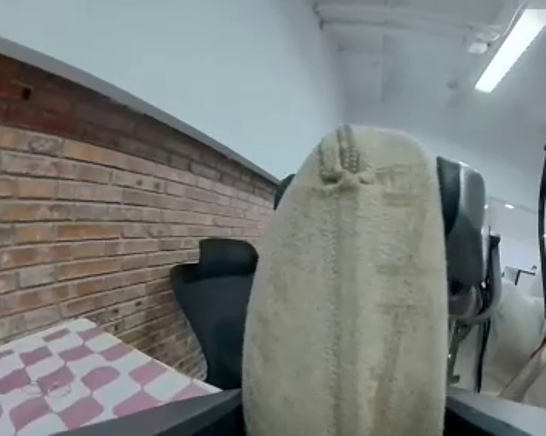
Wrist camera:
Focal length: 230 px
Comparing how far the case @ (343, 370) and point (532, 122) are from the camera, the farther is point (532, 122).
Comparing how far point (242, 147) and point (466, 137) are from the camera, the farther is point (466, 137).
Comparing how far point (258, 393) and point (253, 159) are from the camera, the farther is point (253, 159).
